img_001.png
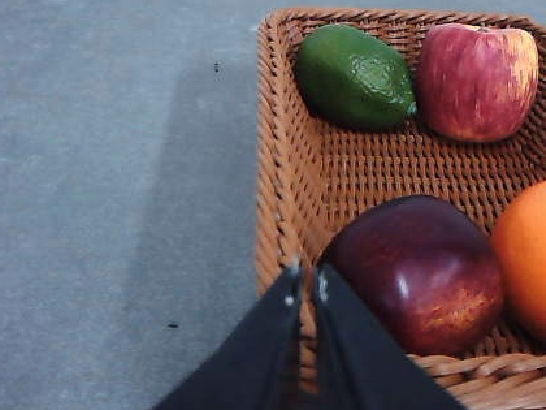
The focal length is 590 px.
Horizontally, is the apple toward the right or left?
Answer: right
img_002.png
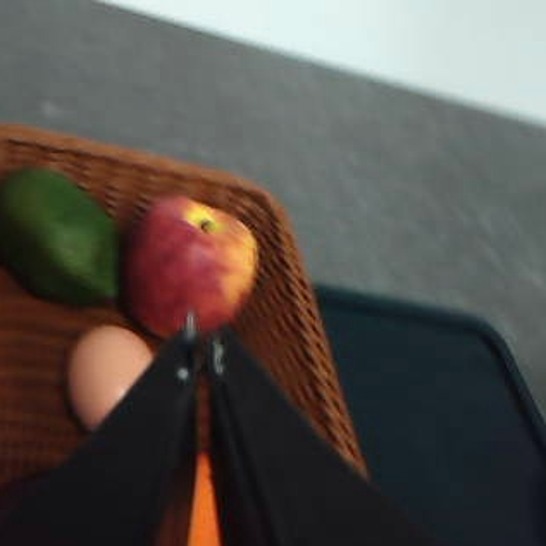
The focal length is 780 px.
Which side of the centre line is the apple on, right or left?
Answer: left
